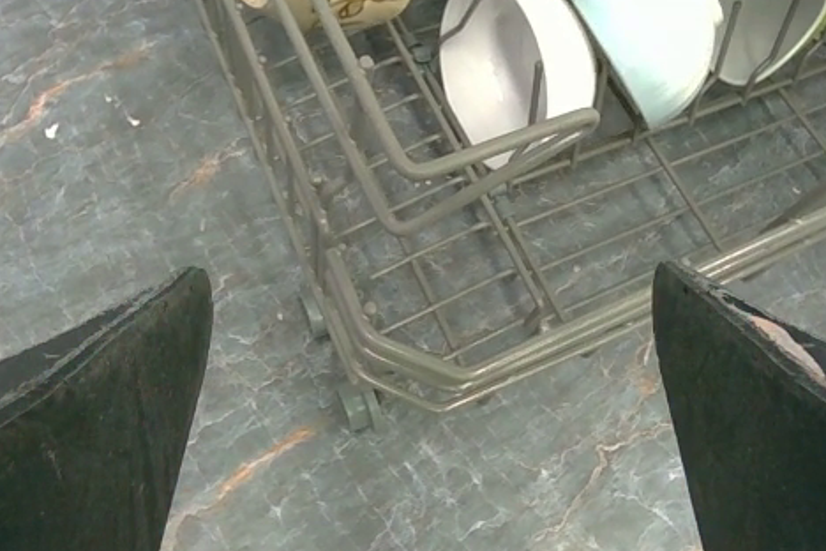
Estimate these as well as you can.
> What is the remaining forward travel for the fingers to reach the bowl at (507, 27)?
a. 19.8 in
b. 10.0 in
b
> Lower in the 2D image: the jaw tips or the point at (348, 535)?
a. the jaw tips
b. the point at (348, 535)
b
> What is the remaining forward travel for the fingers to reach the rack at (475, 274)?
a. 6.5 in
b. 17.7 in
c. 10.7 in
a
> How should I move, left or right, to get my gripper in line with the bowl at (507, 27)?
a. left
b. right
b
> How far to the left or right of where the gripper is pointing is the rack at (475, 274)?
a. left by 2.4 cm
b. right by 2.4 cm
b
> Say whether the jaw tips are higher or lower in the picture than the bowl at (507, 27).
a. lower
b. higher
a
